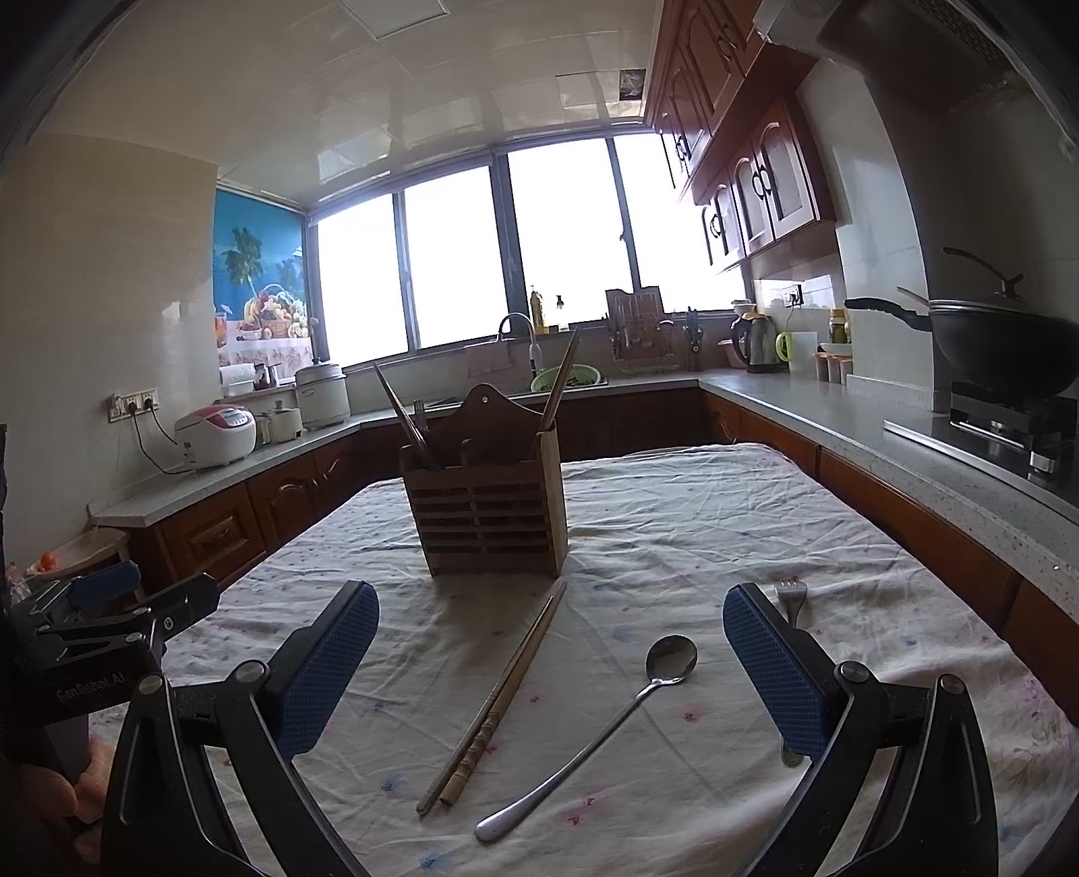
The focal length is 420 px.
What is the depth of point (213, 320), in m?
1.360
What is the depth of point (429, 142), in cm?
176.2
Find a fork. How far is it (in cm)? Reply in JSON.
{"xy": [792, 591], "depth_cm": 27.4}
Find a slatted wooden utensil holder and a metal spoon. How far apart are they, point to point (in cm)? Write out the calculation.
Slatted wooden utensil holder: pixel (492, 510), depth: about 38.6 cm
Metal spoon: pixel (672, 656), depth: about 23.9 cm
Offset in the image plane: about 15.5 cm
Depth offset = 38.6 - 23.9 = 14.7 cm
Straight-line distance = sqrt(offset in the image plane^2 + depth offset^2) = sqrt(15.5^2 + 14.7^2) = 21.4 cm
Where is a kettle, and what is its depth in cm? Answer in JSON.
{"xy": [754, 330], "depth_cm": 143.9}
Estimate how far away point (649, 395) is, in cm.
150.7
